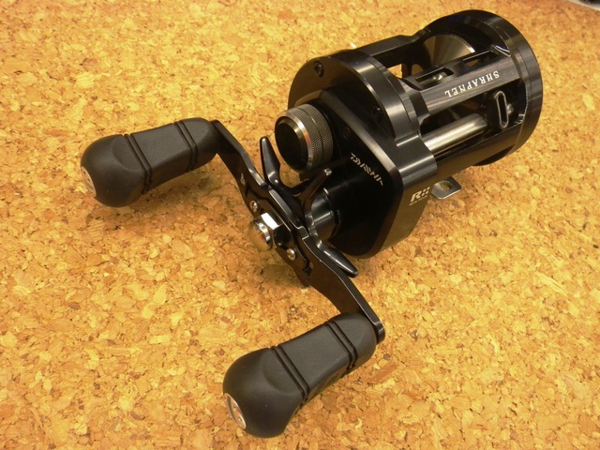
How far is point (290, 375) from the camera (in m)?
0.151
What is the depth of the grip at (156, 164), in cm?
19.6
